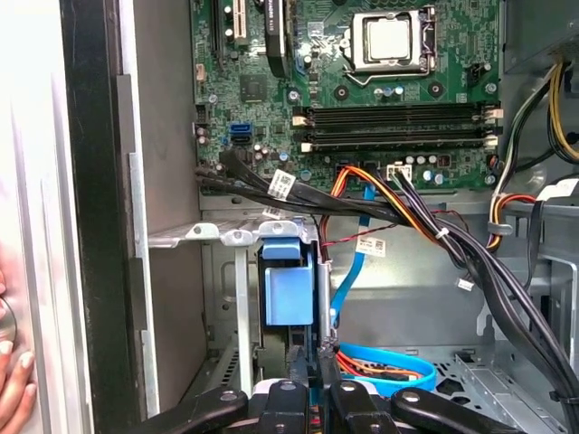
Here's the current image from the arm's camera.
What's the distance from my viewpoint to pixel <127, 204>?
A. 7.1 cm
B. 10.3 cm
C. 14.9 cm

C. 14.9 cm

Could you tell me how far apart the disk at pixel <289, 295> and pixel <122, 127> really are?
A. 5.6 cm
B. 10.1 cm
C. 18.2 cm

B. 10.1 cm

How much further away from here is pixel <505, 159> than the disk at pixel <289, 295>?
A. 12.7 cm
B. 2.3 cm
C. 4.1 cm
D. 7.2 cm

A. 12.7 cm

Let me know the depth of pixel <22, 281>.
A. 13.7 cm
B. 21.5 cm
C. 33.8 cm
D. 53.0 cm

C. 33.8 cm

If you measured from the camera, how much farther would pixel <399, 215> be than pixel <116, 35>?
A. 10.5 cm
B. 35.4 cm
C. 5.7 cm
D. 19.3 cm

A. 10.5 cm

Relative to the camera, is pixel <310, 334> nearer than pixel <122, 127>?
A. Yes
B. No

B. No

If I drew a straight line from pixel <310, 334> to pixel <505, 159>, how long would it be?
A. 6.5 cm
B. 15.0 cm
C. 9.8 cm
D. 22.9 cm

D. 22.9 cm

